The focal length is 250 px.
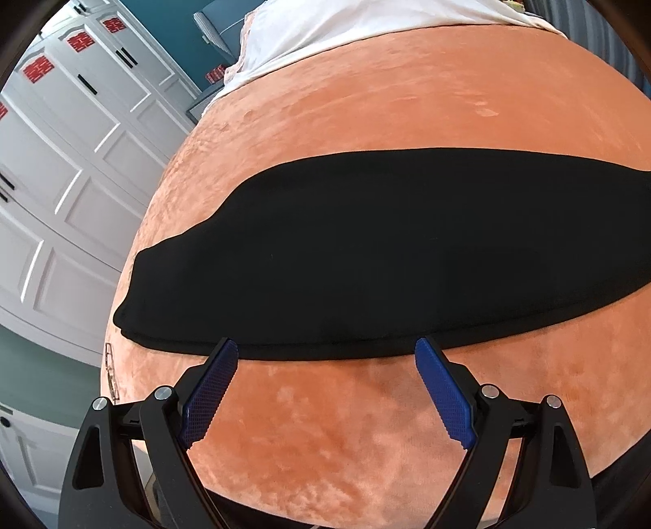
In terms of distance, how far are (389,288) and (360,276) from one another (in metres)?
0.026

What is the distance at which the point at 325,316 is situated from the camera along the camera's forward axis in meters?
0.201

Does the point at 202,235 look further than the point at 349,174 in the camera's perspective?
Yes

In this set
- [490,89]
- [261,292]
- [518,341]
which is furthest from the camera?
[490,89]

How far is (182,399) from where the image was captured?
6.7 cm

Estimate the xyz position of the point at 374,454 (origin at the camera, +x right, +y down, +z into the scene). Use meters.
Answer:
(0.034, 0.131, 0.145)

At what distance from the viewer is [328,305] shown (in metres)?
0.204

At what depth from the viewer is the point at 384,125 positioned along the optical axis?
0.996 feet

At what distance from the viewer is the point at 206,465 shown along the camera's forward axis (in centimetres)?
18.4

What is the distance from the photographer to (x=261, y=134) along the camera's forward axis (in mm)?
441

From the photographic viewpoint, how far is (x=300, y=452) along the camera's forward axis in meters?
0.163

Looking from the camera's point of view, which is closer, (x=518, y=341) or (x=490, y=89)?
(x=518, y=341)

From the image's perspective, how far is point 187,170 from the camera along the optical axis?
527 millimetres

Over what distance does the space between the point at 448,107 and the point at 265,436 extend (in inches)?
17.86

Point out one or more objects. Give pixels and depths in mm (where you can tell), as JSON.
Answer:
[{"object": "orange plush blanket", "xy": [366, 427], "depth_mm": 157}, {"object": "white sheet", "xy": [346, 28]}, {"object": "black pants", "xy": [386, 261], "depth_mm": 202}]

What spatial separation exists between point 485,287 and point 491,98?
0.323 meters

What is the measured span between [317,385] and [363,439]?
57 millimetres

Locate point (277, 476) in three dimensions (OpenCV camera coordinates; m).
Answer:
(-0.043, 0.174, 0.160)
